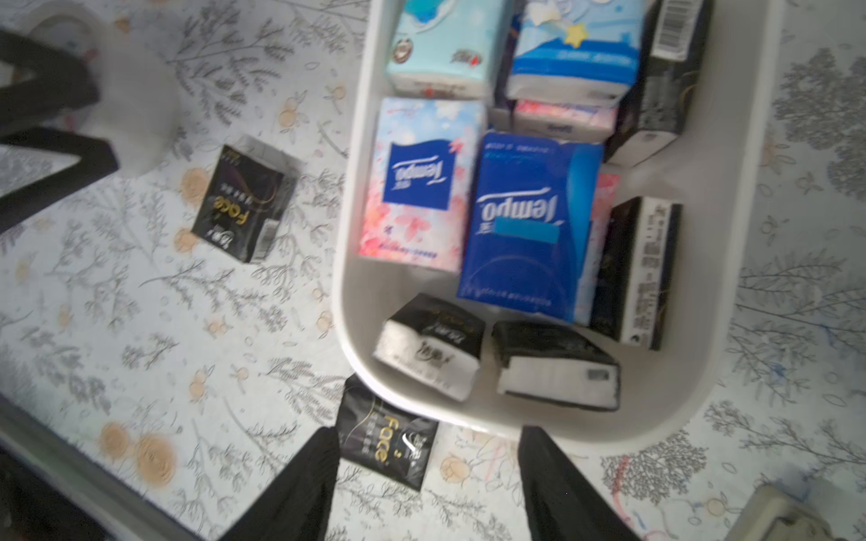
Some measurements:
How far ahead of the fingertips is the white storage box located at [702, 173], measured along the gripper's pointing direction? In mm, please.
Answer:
about 72 mm
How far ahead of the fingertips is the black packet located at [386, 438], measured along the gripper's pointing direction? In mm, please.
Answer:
about 58 mm
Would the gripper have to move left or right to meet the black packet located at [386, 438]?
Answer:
left
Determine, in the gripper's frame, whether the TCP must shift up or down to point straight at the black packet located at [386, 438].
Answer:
down
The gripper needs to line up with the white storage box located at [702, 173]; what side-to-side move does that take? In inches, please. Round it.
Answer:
5 in to the right
